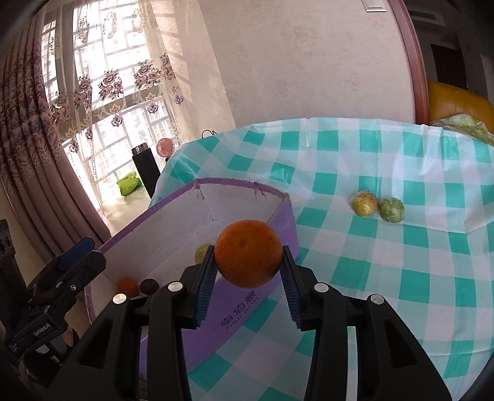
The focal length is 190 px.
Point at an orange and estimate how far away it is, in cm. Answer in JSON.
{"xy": [248, 253], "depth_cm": 9.9}
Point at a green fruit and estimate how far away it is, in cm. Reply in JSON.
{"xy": [391, 209], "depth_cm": 29.5}
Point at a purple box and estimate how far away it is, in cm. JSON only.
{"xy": [240, 321], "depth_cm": 22.4}
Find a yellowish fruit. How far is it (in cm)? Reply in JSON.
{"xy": [364, 202], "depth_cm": 33.6}
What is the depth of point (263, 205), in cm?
33.2
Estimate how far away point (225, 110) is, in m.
0.843
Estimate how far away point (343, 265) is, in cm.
26.9
